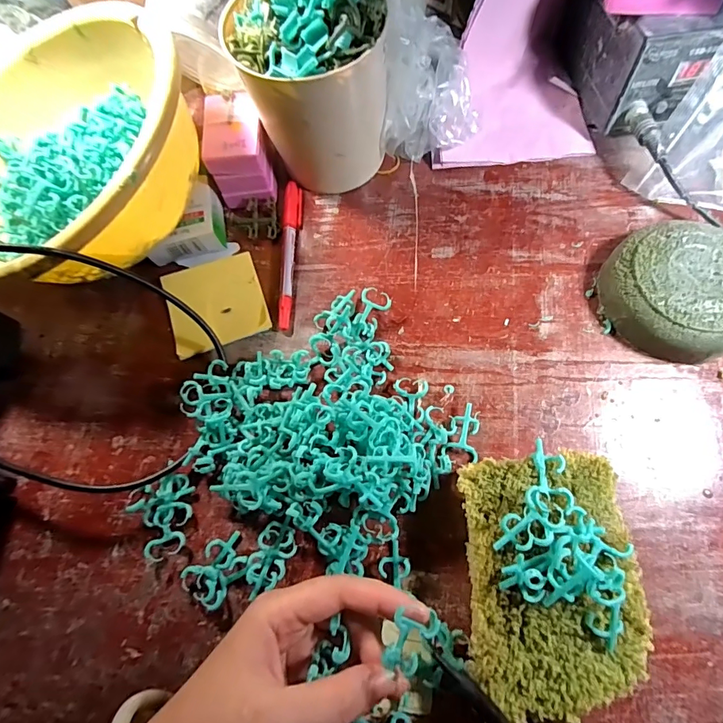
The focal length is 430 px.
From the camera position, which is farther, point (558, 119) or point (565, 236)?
point (558, 119)

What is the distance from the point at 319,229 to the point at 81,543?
292 mm

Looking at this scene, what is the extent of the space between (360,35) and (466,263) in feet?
0.57

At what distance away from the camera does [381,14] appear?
0.27 meters

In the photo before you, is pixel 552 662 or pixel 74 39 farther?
pixel 74 39

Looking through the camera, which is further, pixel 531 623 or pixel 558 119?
pixel 558 119

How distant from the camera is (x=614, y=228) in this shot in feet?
1.12

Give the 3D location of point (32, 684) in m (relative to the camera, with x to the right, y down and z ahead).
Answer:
(-0.200, 0.196, 0.279)

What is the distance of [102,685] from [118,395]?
185mm

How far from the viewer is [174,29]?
11.90 inches

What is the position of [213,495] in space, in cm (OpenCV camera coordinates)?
(-10.2, 9.2, 30.5)

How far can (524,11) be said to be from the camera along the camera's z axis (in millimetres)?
355

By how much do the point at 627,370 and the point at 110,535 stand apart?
1.252 ft

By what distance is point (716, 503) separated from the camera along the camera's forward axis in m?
0.27

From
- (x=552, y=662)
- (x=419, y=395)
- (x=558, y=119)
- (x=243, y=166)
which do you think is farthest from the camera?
(x=558, y=119)

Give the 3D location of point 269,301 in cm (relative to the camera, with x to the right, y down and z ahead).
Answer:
(-7.4, -5.0, 35.0)

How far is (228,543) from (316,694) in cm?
11.7

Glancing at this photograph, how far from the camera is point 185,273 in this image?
1.193 feet

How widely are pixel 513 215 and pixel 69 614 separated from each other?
0.43 m

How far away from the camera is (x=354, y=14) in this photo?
26.5 centimetres

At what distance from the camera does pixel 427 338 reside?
328 millimetres

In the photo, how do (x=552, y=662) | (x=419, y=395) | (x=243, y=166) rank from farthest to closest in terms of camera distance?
(x=243, y=166) → (x=419, y=395) → (x=552, y=662)

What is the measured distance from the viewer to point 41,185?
0.31 m
